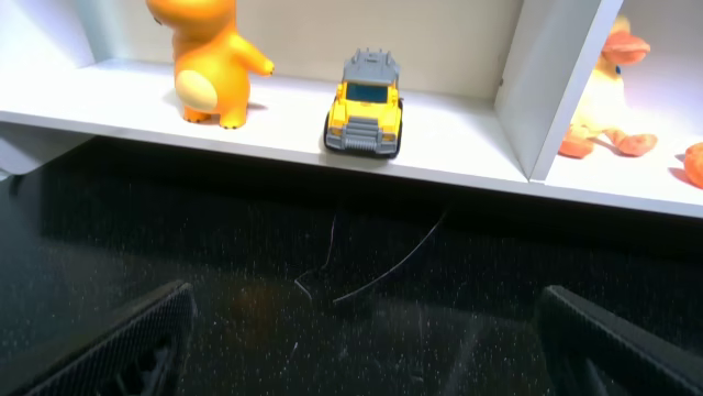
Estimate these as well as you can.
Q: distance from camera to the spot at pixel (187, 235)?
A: Depth: 34.7 cm.
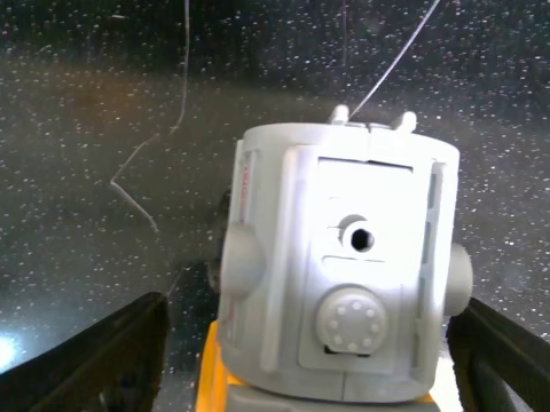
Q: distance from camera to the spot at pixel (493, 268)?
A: Depth: 13.6 cm.
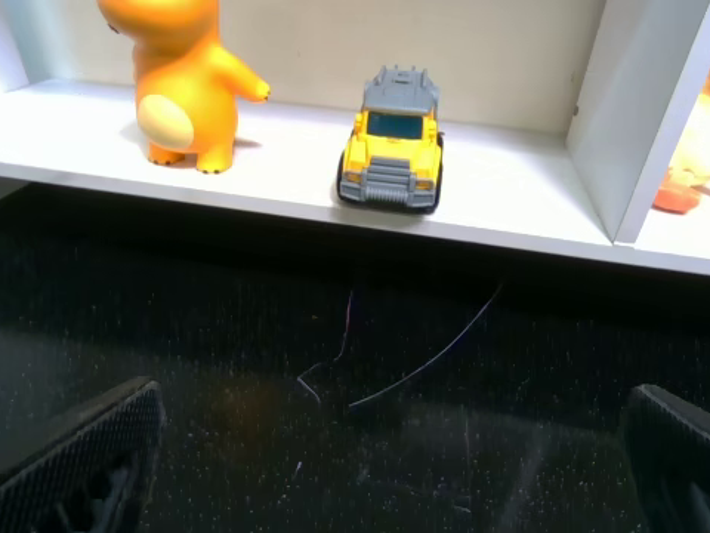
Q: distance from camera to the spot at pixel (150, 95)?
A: Depth: 30.4 cm.
